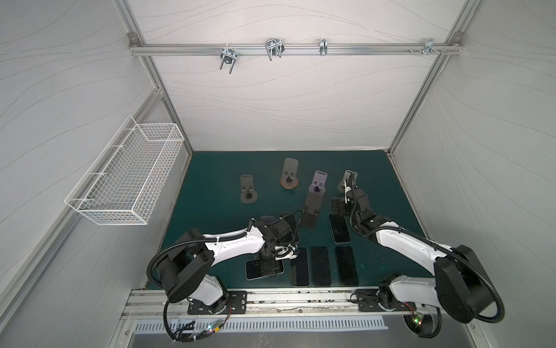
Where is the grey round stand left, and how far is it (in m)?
(248, 196), 1.059 m
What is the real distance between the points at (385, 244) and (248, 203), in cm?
64.1
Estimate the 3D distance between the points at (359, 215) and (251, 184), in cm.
51.1
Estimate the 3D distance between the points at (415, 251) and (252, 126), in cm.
91.2
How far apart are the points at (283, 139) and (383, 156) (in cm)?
60.4
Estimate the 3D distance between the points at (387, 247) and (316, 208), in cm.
35.1
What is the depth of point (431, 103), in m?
0.967
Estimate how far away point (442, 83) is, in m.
0.910
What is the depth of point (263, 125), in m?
1.149
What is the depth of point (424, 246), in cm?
50.3
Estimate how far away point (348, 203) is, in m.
0.694
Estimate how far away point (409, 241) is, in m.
0.533
